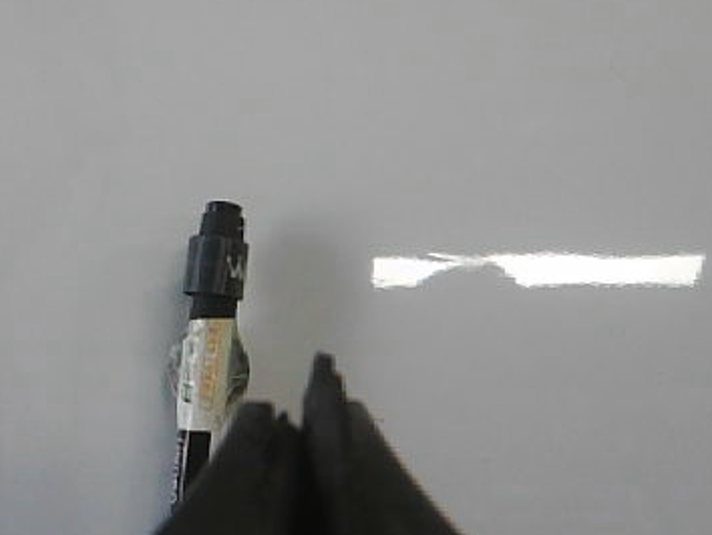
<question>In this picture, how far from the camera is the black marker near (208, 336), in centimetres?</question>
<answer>That's 33.6 centimetres.</answer>
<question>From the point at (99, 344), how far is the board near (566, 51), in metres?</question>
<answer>~0.212 metres</answer>
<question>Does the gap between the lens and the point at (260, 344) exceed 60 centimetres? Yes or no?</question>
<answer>No.</answer>
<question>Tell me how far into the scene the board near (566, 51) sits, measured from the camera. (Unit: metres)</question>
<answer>The camera is 0.388 metres from the board near (566, 51).</answer>
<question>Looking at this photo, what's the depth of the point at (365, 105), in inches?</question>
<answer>That's 15.0 inches.</answer>
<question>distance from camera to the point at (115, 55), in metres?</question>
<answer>It's roughly 0.380 metres from the lens.</answer>
